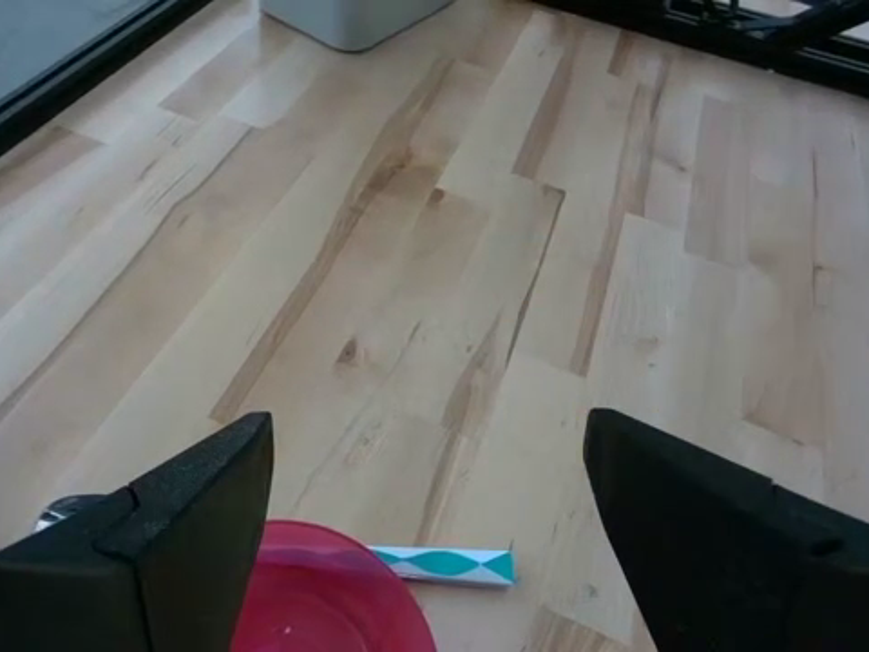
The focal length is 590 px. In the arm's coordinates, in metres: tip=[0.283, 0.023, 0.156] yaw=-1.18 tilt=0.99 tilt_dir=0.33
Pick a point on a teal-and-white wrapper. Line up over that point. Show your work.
Teal-and-white wrapper: at (442, 565)
Going straight down, the gripper lands at: (367, 609)
Gap right in the picture ~ 0.033 m
Gap up in the picture ~ 0.019 m
Picture right, in the arm's axes = (cos(yaw), sin(yaw)) = (cos(-1.18), sin(-1.18)) = (0.381, -0.925)
Picture up, in the arm's axes = (-sin(yaw), cos(yaw)) = (0.925, 0.381)
Move = gap right * picture right + gap up * picture up = 0.033 * (0.381, -0.925) + 0.019 * (0.925, 0.381) = (0.030, -0.023) m
Target = tip + move = (0.283, 0.023) + (0.030, -0.023) = (0.313, 0.000) m
Distance to move = sqrt(0.030**2 + (-0.023)**2) = 0.038 m
Lined up before moving (within 0.02 m)? 0.038 >= 0.02, so no
